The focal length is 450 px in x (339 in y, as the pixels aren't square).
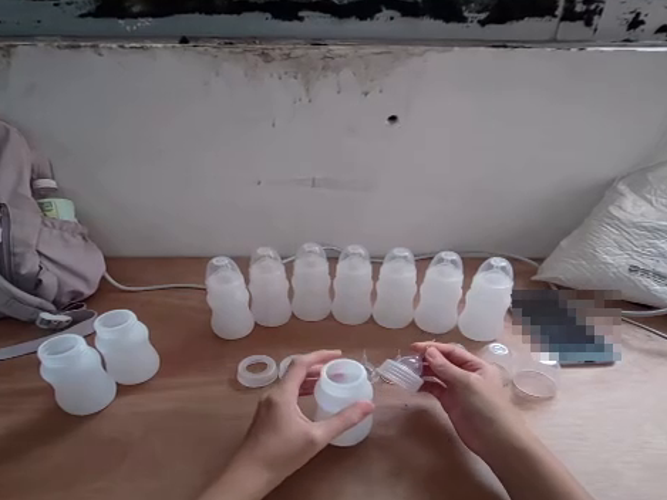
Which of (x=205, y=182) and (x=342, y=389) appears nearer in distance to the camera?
(x=342, y=389)

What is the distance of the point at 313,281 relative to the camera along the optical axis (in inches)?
21.63

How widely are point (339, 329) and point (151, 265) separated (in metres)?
0.376

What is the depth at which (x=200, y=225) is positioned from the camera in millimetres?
709

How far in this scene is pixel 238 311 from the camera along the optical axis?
0.537m

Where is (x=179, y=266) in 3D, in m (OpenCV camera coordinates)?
(-0.260, 0.036, 0.756)

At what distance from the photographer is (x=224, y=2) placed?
541mm

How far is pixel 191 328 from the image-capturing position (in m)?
0.582

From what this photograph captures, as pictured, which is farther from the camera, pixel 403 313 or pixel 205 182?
pixel 205 182

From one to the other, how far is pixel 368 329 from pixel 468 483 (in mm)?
236

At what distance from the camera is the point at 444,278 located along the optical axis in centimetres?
52.9

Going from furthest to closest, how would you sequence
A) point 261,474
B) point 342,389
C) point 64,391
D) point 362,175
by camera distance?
point 362,175 → point 64,391 → point 342,389 → point 261,474

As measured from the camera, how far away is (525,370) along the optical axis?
0.505 m

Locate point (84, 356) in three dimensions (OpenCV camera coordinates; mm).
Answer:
(-234, 131, 424)

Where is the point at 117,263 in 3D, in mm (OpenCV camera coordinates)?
(-367, 30, 759)

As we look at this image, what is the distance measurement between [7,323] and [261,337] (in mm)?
328

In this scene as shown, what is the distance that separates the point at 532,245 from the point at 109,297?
654mm

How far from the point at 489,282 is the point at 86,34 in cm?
66.2

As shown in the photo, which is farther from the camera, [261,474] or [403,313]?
[403,313]

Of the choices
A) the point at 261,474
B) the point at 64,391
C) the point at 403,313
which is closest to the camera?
the point at 261,474

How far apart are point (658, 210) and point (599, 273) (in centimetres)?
18.5

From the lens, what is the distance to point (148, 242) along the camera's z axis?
72.9 centimetres

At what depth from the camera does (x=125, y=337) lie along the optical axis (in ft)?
1.503
